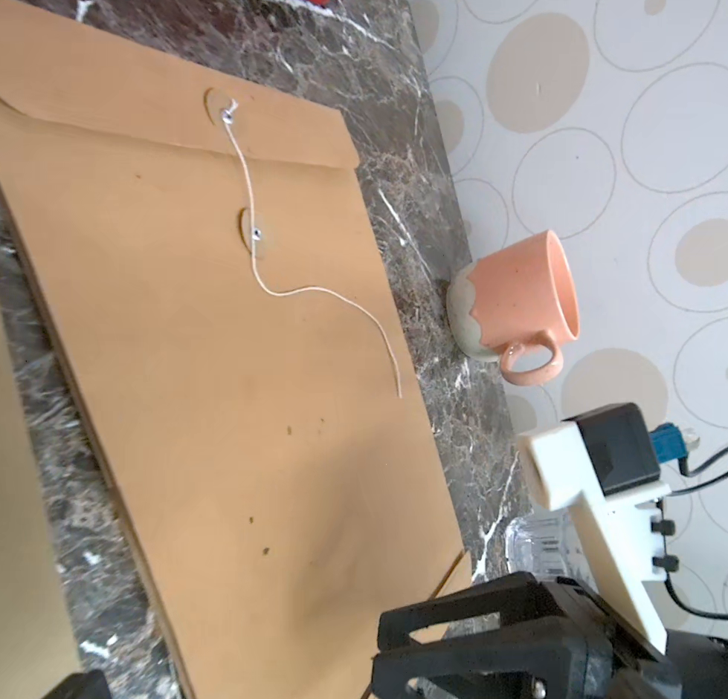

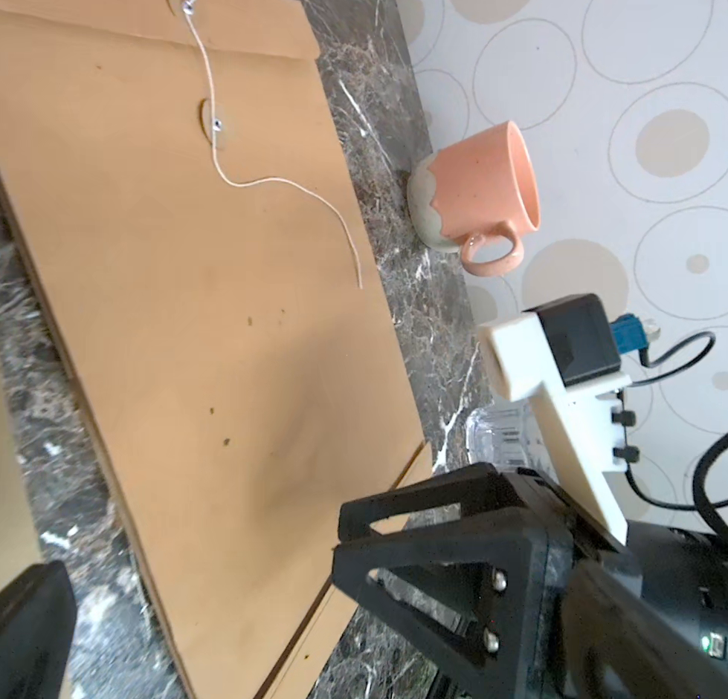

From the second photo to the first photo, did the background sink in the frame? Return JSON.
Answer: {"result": "yes"}
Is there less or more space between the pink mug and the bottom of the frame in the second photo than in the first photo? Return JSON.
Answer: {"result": "more"}
